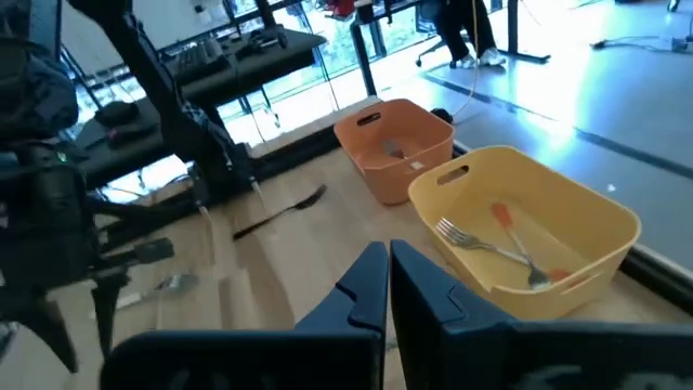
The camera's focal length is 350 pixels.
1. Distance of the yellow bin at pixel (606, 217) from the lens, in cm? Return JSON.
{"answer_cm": 32.1}
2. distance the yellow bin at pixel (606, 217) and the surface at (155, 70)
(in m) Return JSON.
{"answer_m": 0.609}
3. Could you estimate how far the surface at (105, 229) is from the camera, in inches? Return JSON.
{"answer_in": 26.7}
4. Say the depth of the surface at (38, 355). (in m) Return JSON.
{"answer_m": 0.474}
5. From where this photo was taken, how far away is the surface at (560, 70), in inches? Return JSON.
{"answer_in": 101.1}
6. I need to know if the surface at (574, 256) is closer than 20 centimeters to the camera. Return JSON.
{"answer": false}
